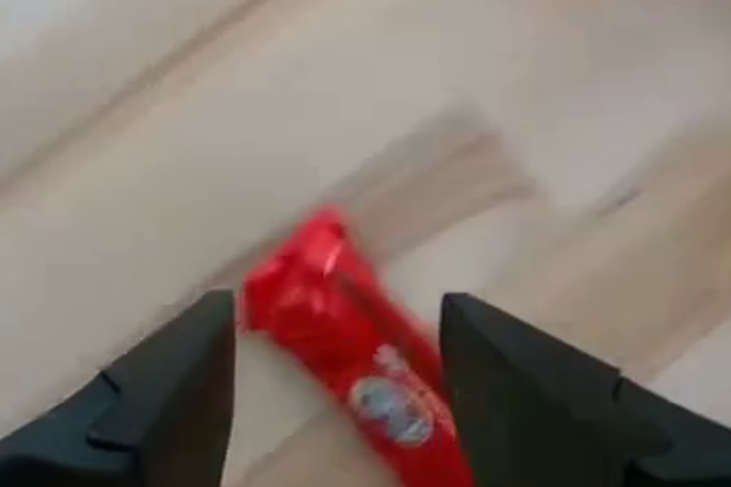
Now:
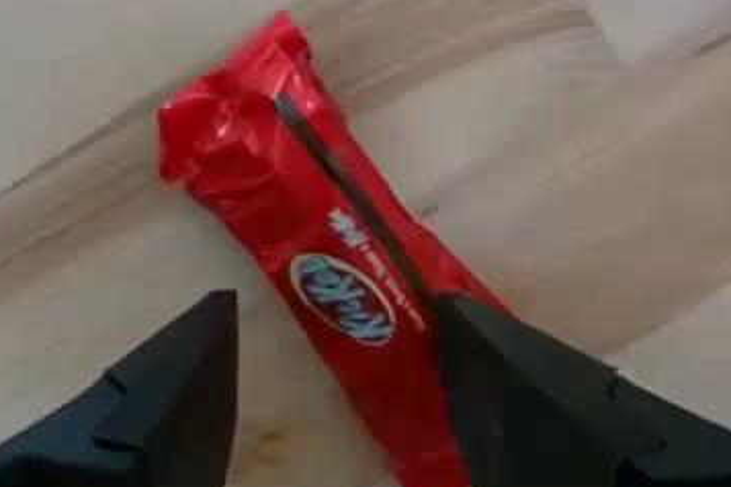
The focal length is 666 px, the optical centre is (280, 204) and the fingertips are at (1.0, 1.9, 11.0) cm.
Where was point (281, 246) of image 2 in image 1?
[344, 375]
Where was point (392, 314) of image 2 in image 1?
[430, 417]
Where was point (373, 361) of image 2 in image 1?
[418, 455]
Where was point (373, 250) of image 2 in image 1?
[413, 373]
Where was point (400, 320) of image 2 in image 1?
[437, 423]
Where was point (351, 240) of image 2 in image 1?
[395, 366]
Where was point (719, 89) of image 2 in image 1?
[637, 229]
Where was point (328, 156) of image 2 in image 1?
[370, 308]
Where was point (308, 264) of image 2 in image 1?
[365, 388]
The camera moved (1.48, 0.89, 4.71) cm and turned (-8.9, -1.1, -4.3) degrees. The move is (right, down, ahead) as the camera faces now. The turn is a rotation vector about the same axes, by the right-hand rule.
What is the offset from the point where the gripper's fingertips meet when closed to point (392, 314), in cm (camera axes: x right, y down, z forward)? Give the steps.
In image 1: (430, 417)
Lens distortion: small, but the point shifts too little to triangulate reliably
Estimated depth ≈ 11.3 cm
Right of the camera = (x - centre x) · depth / focal length = (392 - 280) · 11.3 / 666 = 1.9 cm
Down from the camera = (y - centre y) · depth / focal length = (314 - 204) · 11.3 / 666 = 1.9 cm
From the fingertips = (right, down, depth) - fingertips = (1.9, 1.9, 11.3) - (1.0, 1.9, 11.0) = (0.9, 0.0, 0.3) cm
Between the fingers? yes
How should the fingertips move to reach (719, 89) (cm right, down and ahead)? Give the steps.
In image 1: (637, 229)
Lens distortion: small
With the camera's turn undone = (637, 229) rotated by (8.9, 1.1, 4.3) degrees = (656, 153)
Parallax in y = 153 - 89 = 64 px
Pixels from centre = 153 - 204 = -51 px
Depth = (focal length · move down - pixels from centre · move ahead) / parallax = (666 · 0.89 - (-51) · 4.71) / 64 = (592.74 - (-240.21)) / 64 = 832.95 / 64 = 13.0 cm
Right of the camera = (x - centre x) · depth / focal length = (719 - 280) · 13.0 / 666 = 8.6 cm
Down from the camera = (y - centre y) · depth / focal length = (89 - 204) · 13.0 / 666 = -2.2 cm
From the fingertips = (right, down, depth) - fingertips = (8.6, -2.2, 13.0) - (1.0, 1.9, 11.0) = (7.6, -4.1, 2.0) cm
Between the fingers? no
